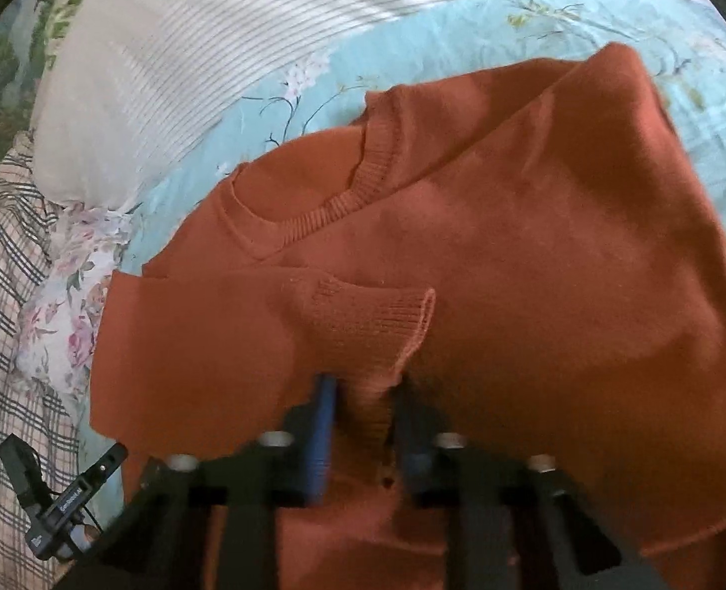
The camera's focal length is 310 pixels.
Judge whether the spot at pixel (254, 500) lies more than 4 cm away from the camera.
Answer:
yep
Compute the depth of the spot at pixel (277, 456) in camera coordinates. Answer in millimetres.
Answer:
approx. 73 mm
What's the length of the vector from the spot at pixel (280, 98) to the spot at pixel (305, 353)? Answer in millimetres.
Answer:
approx. 268 mm
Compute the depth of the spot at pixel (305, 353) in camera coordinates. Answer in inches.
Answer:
approx. 5.3 in
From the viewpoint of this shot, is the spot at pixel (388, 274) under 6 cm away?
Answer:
nope
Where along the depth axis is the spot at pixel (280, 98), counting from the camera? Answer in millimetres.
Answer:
approx. 262 mm
